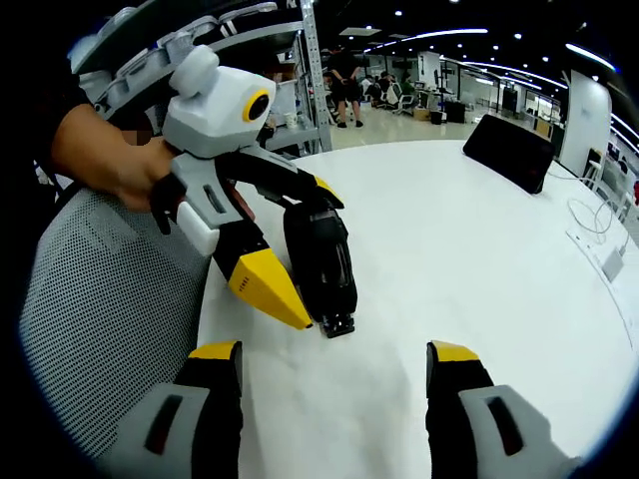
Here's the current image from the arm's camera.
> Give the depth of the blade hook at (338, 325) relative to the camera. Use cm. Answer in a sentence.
The blade hook at (338, 325) has a depth from the camera of 16.5cm.
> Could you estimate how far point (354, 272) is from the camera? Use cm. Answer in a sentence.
From where the picture was taken, point (354, 272) is about 21.7cm away.
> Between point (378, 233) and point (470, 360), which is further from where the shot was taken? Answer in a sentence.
In terms of distance to the camera, between point (470, 360) and point (378, 233) the larger belongs to point (378, 233).
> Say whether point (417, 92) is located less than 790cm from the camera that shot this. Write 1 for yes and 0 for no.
1
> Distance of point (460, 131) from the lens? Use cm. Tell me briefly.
Point (460, 131) lies at roughly 307.2cm from the camera.
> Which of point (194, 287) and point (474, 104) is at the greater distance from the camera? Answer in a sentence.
From the camera's viewpoint, the farther of point (194, 287) and point (474, 104) is point (474, 104).
